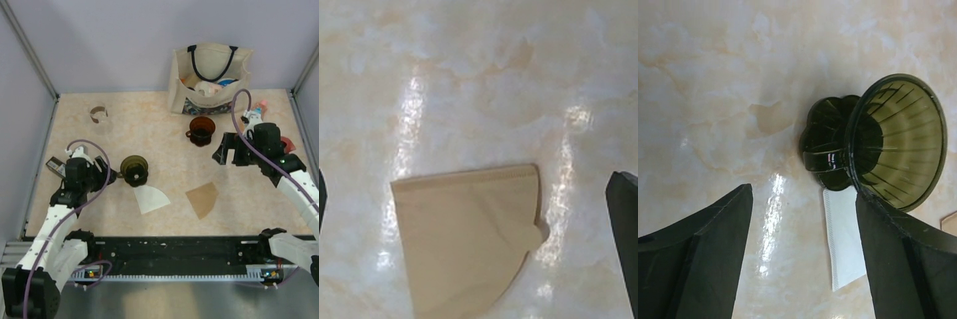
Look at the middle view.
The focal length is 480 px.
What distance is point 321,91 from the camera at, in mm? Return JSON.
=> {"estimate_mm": 391}
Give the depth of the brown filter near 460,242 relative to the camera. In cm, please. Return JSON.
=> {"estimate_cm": 35.4}
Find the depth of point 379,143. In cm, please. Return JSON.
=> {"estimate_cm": 37.4}
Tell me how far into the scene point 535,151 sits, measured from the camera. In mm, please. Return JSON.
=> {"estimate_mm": 329}
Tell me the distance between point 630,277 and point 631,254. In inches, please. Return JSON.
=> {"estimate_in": 0.3}
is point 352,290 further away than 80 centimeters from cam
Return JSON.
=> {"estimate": false}
